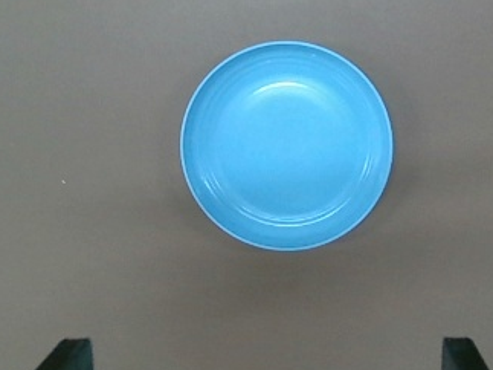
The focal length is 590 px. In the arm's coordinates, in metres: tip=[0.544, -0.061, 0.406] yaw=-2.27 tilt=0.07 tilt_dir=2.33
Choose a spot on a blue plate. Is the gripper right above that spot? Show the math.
Blue plate: at (287, 139)
Where the gripper would land: (299, 125)
Gap right in the picture ~ -0.012 m
Gap up in the picture ~ -0.014 m
Picture right, in the arm's axes = (cos(yaw), sin(yaw)) = (cos(-2.27), sin(-2.27)) = (-0.644, -0.765)
Picture up, in the arm's axes = (-sin(yaw), cos(yaw)) = (0.765, -0.644)
Move = gap right * picture right + gap up * picture up = -0.012 * (-0.644, -0.765) + (-0.014) * (0.765, -0.644) = (-0.003, 0.018) m
Target = tip + move = (0.544, -0.061) + (-0.003, 0.018) = (0.541, -0.043) m
Length of the move = sqrt((-0.003)**2 + 0.018**2) = 0.018 m
Lined up (within 0.02 m)? 0.018 < 0.02, so yes
